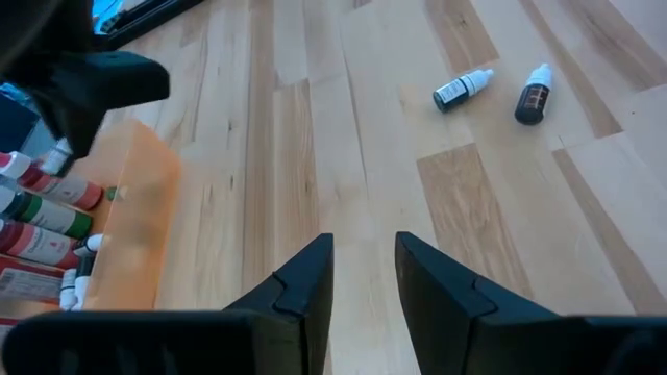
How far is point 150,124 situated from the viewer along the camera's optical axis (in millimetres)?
461

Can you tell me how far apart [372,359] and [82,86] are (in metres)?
0.25

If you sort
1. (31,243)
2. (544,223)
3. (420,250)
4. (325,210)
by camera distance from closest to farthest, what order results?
(420,250), (544,223), (325,210), (31,243)

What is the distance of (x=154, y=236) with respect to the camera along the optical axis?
333mm

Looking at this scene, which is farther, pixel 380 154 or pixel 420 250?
pixel 380 154

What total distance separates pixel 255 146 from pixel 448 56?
8.18 inches

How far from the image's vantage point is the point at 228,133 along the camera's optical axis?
38.4 centimetres

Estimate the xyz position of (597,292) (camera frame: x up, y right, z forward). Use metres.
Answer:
(-0.057, 0.147, 0.188)

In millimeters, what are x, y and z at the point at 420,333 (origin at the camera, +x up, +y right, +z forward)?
(-35, 21, 82)

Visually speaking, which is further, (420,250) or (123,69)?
(123,69)

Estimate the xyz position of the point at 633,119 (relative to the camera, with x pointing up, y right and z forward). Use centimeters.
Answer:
(4.8, 19.7, 22.1)

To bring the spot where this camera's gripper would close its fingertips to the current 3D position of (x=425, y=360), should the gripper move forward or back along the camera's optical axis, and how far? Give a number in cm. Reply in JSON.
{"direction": "back", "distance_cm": 2.9}

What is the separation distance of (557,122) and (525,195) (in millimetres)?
62

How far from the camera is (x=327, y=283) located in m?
0.09

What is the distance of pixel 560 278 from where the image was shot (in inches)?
7.78

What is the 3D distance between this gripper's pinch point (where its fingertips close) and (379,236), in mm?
148

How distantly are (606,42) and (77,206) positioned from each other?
21.95 inches

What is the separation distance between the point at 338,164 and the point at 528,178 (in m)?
0.15

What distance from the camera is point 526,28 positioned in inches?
11.28

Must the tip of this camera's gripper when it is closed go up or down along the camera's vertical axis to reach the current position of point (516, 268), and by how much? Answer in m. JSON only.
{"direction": "down", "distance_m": 0.029}

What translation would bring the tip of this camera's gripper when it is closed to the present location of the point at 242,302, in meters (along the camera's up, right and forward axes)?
(-0.002, -0.027, -0.047)

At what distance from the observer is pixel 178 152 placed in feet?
1.33

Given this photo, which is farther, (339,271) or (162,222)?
(162,222)

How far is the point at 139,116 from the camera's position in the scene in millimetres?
485

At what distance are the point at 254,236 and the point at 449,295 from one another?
0.839 feet

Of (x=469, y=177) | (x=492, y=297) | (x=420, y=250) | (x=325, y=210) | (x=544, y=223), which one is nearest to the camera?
(x=492, y=297)

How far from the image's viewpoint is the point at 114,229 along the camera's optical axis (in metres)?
0.29
